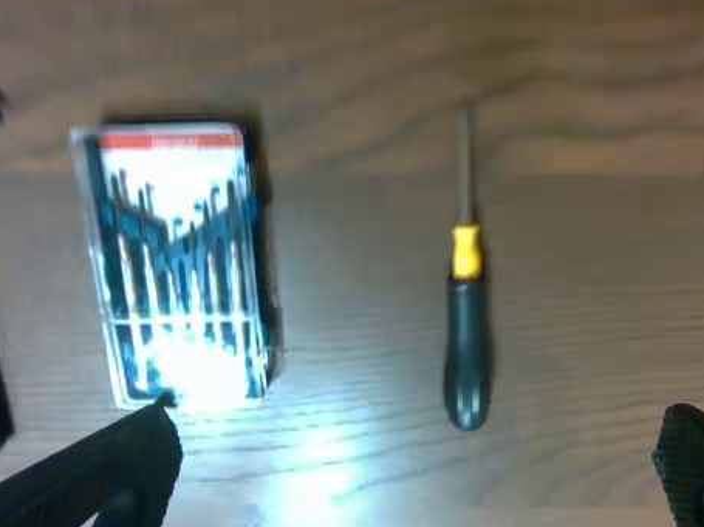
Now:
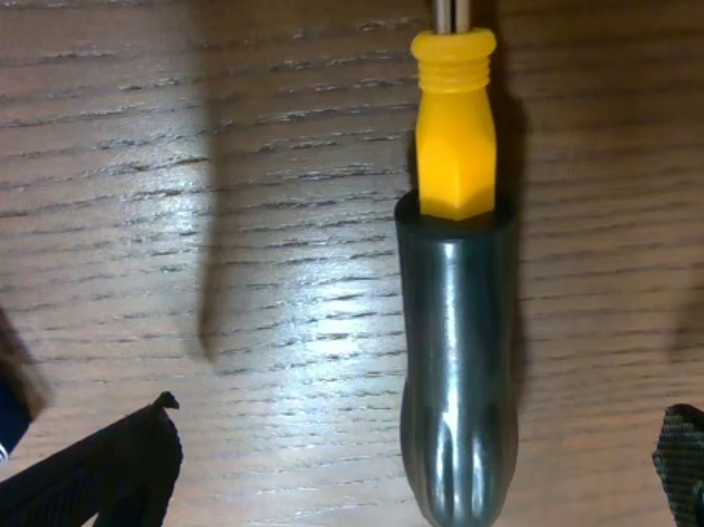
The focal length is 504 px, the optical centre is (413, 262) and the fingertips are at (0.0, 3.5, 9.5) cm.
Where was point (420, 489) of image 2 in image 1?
[449, 405]
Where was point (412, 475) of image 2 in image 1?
[447, 402]
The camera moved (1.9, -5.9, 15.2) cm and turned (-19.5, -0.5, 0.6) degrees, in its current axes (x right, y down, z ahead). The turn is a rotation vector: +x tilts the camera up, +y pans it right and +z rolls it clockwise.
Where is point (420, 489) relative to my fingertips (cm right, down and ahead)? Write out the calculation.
Same point in image 1: (449, 405)
Lens distortion: small
Without the rotation = (449, 405) rotated by (19.5, 0.5, -0.6) degrees = (453, 229)
Disparity in y = 229 - 489 = -260 px
Pixels from centre = 229 - 262 = -33 px
Depth = (focal length · move down - pixels from centre · move ahead) / disparity = (504 · (-5.9) - (-33) · 15.2) / (-260) = (-2973.6 - (-501.6)) / (-260) = -2472 / (-260) = 9.5 cm
Right of the camera = (x - centre x) · depth / focal length = (420 - 413) · 9.5 / 504 = 0.1 cm
Down from the camera = (y - centre y) · depth / focal length = (489 - 262) · 9.5 / 504 = 4.3 cm
From the fingertips = (right, down, depth) - fingertips = (0.1, 4.3, 9.5) - (0.0, 3.5, 9.5) = (0.1, 0.8, 0.0) cm
Between the fingers? yes
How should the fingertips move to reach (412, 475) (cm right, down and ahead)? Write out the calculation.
Same point in image 1: (447, 402)
Lens distortion: small
Without the rotation = (447, 402) rotated by (19.5, 0.5, -0.6) degrees = (451, 227)
Disparity in y = 227 - 475 = -248 px
Pixels from centre = 227 - 262 = -35 px
Depth = (focal length · move down - pixels from centre · move ahead) / disparity = (504 · (-5.9) - (-35) · 15.2) / (-248) = (-2973.6 - (-532)) / (-248) = -2441.6 / (-248) = 9.8 cm
Right of the camera = (x - centre x) · depth / focal length = (412 - 413) · 9.8 / 504 = 0.0 cm
Down from the camera = (y - centre y) · depth / focal length = (475 - 262) · 9.8 / 504 = 4.1 cm
From the fingertips = (right, down, depth) - fingertips = (0.0, 4.1, 9.8) - (0.0, 3.5, 9.5) = (0.0, 0.6, 0.3) cm
Between the fingers? yes
